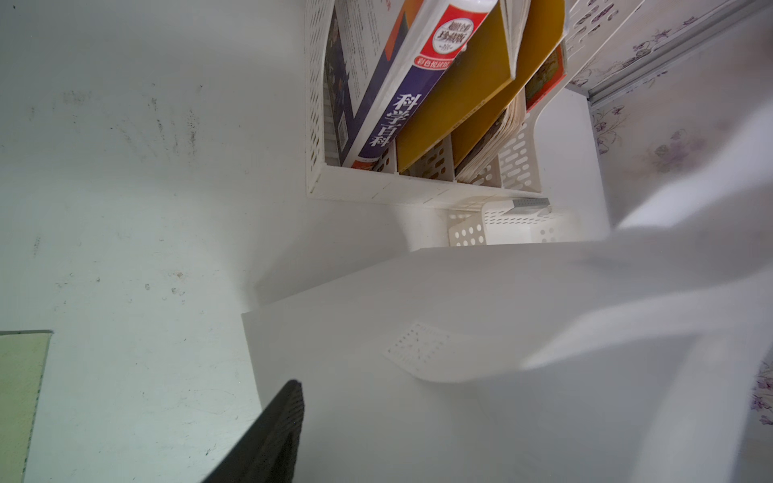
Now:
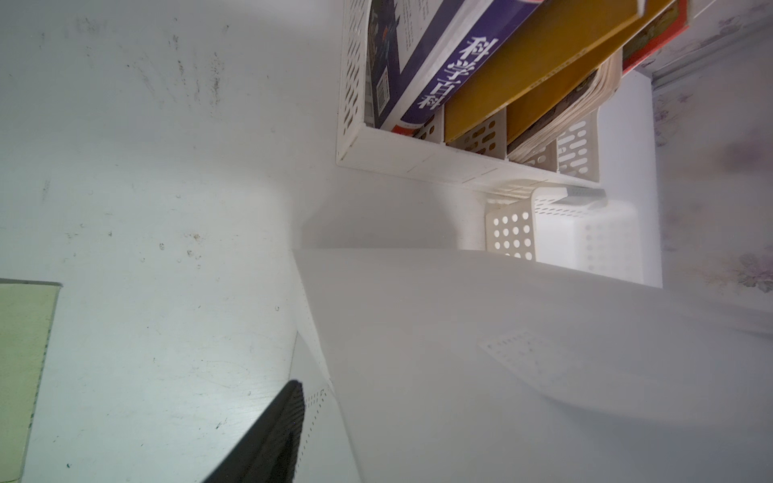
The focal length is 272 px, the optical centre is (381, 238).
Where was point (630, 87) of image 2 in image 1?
[566, 105]
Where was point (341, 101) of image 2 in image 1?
[307, 142]
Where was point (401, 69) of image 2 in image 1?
[354, 114]
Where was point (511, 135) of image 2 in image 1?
[457, 160]
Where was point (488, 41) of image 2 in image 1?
[414, 96]
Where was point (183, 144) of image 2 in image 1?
[164, 192]
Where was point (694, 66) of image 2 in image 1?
[621, 83]
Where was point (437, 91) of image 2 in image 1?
[383, 132]
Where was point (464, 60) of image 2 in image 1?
[399, 110]
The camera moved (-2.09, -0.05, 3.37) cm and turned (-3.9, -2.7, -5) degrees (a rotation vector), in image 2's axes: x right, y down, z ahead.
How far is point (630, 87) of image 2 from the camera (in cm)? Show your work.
Match in image 1: (566, 105)
Lens distortion: small, but non-square pixels can throw off triangulation
Depth by eye ≈ 56.5 cm
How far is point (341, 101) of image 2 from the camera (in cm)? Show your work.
Match in image 1: (307, 142)
Lens distortion: small, but non-square pixels can throw off triangulation
Depth by eye ≈ 30.7 cm
